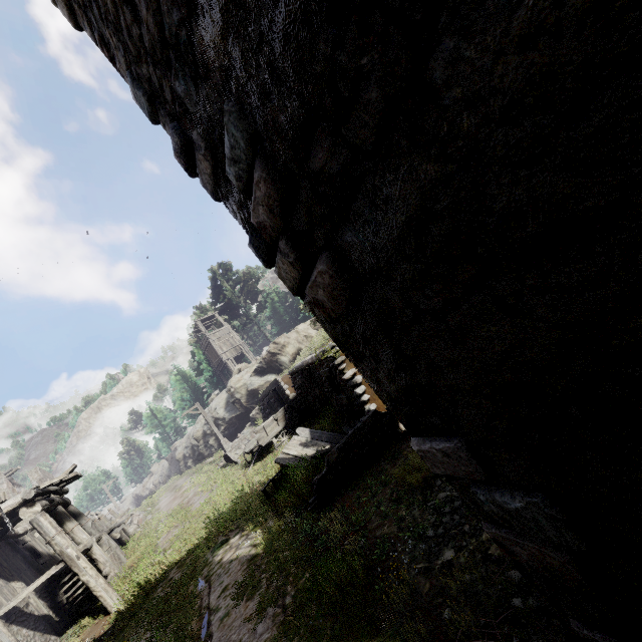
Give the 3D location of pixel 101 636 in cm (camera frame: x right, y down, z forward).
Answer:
(-589, 848, 862)

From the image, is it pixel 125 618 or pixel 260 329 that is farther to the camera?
pixel 260 329

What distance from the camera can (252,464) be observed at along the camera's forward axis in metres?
15.3

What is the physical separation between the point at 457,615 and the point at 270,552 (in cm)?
477

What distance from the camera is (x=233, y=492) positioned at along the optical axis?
498 inches

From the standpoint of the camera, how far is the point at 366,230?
1921mm

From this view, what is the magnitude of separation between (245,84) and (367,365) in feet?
7.36

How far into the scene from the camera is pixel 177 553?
11016mm

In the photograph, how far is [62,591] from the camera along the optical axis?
41.6 feet

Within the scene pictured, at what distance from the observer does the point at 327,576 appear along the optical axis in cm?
481

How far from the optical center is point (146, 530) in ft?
57.9

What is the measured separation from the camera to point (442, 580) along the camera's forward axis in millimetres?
3922

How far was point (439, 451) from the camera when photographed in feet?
8.50

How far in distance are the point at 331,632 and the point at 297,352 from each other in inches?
984

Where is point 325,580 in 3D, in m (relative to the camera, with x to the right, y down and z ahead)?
(0.07, 3.93, 4.87)

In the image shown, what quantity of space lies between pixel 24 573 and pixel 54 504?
310 cm

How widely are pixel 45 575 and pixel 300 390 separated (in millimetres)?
11247

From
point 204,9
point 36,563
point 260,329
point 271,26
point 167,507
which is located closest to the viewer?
point 271,26

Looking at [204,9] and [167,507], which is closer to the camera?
[204,9]

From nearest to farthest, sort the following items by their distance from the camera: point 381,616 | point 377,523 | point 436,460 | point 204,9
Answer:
1. point 204,9
2. point 436,460
3. point 381,616
4. point 377,523

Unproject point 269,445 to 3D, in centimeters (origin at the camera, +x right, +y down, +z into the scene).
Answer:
(-255, 616, 1584)

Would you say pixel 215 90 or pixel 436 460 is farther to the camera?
pixel 436 460

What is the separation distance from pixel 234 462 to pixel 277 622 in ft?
50.6
